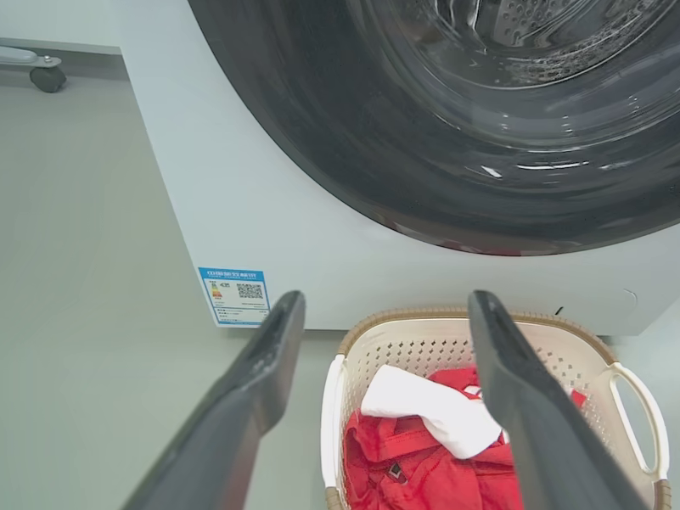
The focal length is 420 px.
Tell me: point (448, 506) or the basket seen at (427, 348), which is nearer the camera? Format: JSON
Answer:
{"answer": "point (448, 506)"}
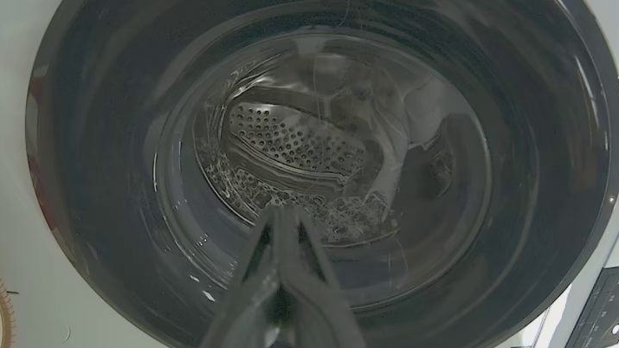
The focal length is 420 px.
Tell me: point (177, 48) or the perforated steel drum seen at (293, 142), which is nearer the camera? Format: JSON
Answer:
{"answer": "point (177, 48)"}
